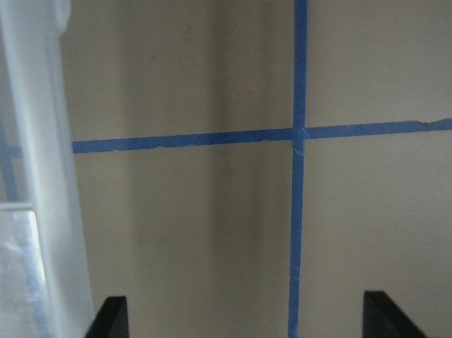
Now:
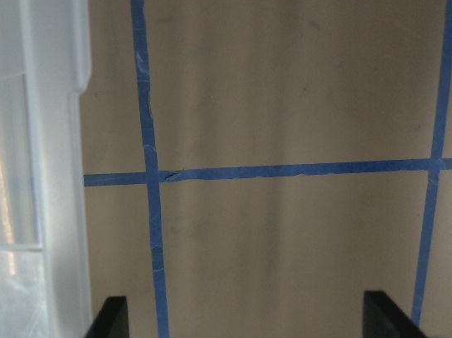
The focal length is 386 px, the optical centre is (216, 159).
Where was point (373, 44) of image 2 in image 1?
[220, 9]
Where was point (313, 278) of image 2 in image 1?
[184, 251]
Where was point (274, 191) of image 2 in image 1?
[133, 164]
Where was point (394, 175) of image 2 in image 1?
[257, 145]
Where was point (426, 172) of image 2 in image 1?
[290, 142]
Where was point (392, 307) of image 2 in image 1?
on the gripper
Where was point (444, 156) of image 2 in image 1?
[307, 125]
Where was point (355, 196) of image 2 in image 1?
[219, 167]
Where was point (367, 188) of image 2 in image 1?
[230, 159]
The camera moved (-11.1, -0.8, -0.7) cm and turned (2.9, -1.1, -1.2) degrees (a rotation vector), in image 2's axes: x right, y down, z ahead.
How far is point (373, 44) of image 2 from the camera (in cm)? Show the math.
Match in image 1: (220, 9)
Lens distortion: small
With the camera's turn undone = (220, 9) rotated by (-2.9, 1.1, 1.2) degrees = (230, 31)
Shift in x = 230 - 373 = -143 px
Pixels from centre = 230 - 216 = 14 px
Depth = (focal length * move right - pixels from centre * move ahead) / shift = (386 * (-11.1) - 14 * (-0.7)) / (-143) = (-4284.6 - (-9.8)) / (-143) = -4274.8 / (-143) = 29.9 cm
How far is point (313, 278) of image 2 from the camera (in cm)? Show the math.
Match in image 1: (184, 251)
Lens distortion: small
With the camera's turn undone = (184, 251) rotated by (-2.9, 1.1, 1.2) degrees = (189, 271)
Shift in x = 189 - 313 = -124 px
Pixels from centre = 189 - 216 = -27 px
Depth = (focal length * move right - pixels from centre * move ahead) / shift = (386 * (-11.1) - (-27) * (-0.7)) / (-124) = (-4284.6 - 18.9) / (-124) = -4303.5 / (-124) = 34.7 cm
